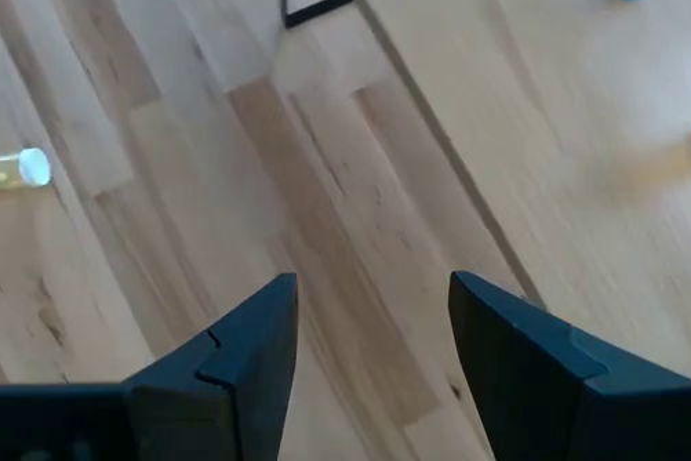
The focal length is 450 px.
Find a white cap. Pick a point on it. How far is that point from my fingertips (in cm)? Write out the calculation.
Where the fingertips would meet: at (382, 288), depth ≈ 10.9 cm
White cap: at (33, 169), depth ≈ 31.2 cm
Forward = object depth - fingertip depth = 31.2 - 10.9 = 20.3 cm
Right of the fingertips ≈ -22.5 cm
Down from the fingertips ≈ -4.9 cm
Straight-line distance = √(forward² + right² + down²) = √(20.3² + (-22.5)² + (-4.9)²) = 30.7 cm
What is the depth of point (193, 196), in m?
0.337
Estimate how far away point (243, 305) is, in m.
0.085
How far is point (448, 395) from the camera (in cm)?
33.1
